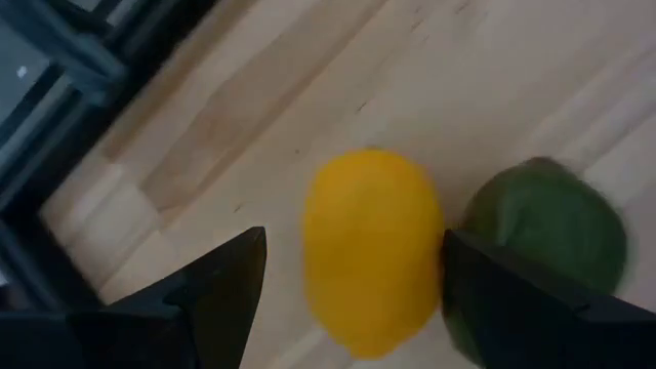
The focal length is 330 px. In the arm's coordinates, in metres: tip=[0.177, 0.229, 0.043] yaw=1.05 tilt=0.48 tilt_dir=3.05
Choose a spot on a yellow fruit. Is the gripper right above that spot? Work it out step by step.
Yellow fruit: at (372, 221)
Spot straight below the gripper: (361, 245)
Gap right in the picture: about 0.004 m
Gap up in the picture: about 0.008 m
Picture right, in the arm's axes = (cos(yaw), sin(yaw)) = (cos(1.05), sin(1.05)) = (0.498, 0.867)
Picture up, in the arm's axes = (-sin(yaw), cos(yaw)) = (-0.867, 0.498)
Move = gap right * picture right + gap up * picture up = 0.004 * (0.498, 0.867) + 0.008 * (-0.867, 0.498) = (-0.005, 0.007) m
Goal = tip + move = (0.177, 0.229) + (-0.005, 0.007) = (0.172, 0.236) m
Distance to move = sqrt((-0.005)^2 + 0.007^2) = 0.009 m
Lined up (within 0.02 m)? 0.009 < 0.02, so yes
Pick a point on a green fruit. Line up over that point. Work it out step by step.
Green fruit: at (538, 213)
Spot straight below the gripper: (361, 245)
Gap right in the picture: about 0.055 m
Gap up in the picture: about 0.010 m
Picture right, in the arm's axes = (cos(yaw), sin(yaw)) = (cos(1.05), sin(1.05)) = (0.498, 0.867)
Picture up, in the arm's axes = (-sin(yaw), cos(yaw)) = (-0.867, 0.498)
Move = gap right * picture right + gap up * picture up = 0.055 * (0.498, 0.867) + 0.010 * (-0.867, 0.498) = (0.019, 0.053) m
Goal = tip + move = (0.177, 0.229) + (0.019, 0.053) = (0.196, 0.282) m
Distance to move = sqrt(0.019^2 + 0.053^2) = 0.056 m
Lined up before moving (within 0.02 m)? 0.056 >= 0.02, so no
